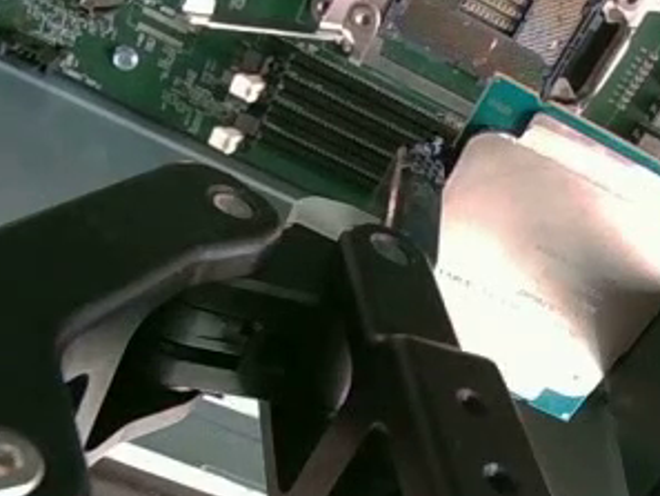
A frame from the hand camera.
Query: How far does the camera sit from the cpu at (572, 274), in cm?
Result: The cpu at (572, 274) is at a depth of 14.5 cm.
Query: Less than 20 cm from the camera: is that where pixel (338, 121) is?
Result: No
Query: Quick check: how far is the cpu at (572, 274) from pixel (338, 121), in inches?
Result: Straight-line distance, the cpu at (572, 274) to pixel (338, 121): 6.8 in.
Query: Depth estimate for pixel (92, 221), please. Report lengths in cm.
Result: Pixel (92, 221) sits 9.6 cm from the camera.
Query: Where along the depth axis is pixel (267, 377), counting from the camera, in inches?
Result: From the lens, pixel (267, 377) is about 4.4 in away.
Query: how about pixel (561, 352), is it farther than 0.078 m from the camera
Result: Yes
